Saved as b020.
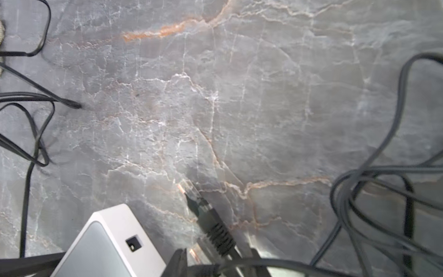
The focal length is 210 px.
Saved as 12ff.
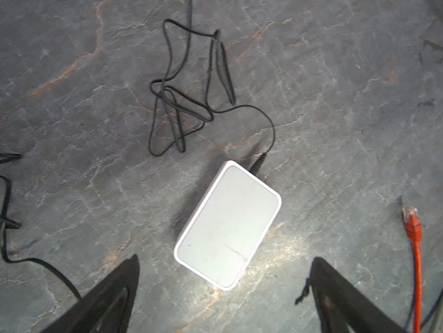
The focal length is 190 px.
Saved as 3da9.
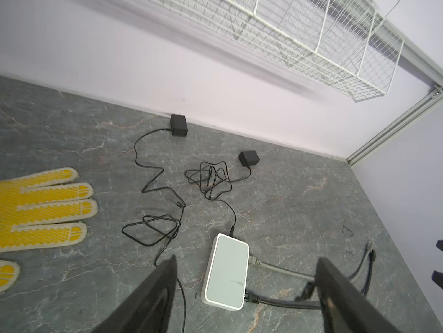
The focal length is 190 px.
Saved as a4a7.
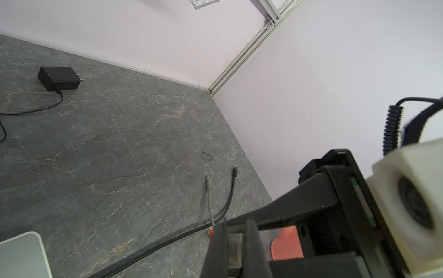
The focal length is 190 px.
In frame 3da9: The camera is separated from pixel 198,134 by 52.8 cm.
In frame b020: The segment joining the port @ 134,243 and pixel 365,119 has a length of 14.0 cm.
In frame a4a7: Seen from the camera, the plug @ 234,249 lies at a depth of 8.7 cm.
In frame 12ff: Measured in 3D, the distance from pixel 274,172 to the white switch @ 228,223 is 7.6 cm.
